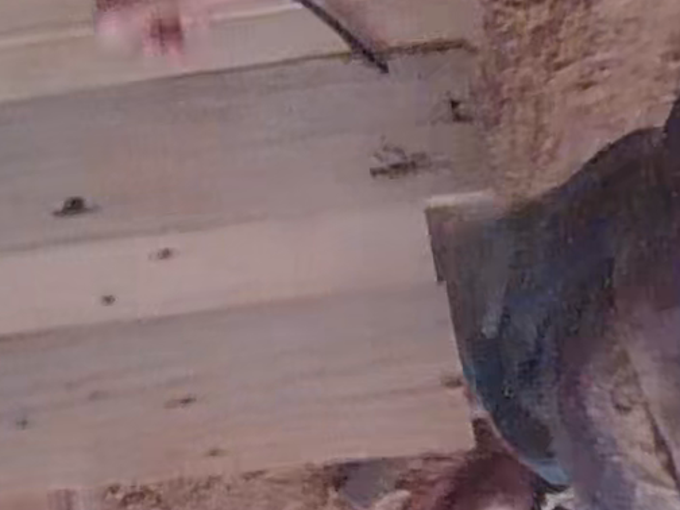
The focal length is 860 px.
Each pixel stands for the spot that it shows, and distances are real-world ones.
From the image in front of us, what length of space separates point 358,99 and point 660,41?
102.1 centimetres

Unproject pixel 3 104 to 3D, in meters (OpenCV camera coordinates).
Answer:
(-0.220, -0.099, 0.538)

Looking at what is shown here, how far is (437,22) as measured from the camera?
59.6 cm

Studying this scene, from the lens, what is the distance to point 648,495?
1.412ft

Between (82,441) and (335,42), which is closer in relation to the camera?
(82,441)

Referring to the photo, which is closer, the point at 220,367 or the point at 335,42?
the point at 220,367

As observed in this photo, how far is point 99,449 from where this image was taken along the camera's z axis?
0.494 metres

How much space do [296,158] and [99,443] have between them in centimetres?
21.7

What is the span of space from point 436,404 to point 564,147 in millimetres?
962

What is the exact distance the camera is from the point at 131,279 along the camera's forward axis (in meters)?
0.526

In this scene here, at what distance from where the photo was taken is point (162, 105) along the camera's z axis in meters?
0.551

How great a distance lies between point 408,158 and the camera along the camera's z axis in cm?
57.1

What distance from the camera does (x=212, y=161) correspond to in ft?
1.799

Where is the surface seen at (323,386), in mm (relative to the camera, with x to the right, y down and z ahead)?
(-12, 79, 523)

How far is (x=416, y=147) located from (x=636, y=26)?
1.009m

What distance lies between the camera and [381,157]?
0.568 metres

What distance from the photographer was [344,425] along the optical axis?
519mm

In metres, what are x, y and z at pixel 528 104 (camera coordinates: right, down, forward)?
(0.283, -0.233, 1.425)

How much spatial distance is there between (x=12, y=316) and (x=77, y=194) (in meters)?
0.087

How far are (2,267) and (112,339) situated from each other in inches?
3.32

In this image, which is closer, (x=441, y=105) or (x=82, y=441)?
(x=82, y=441)
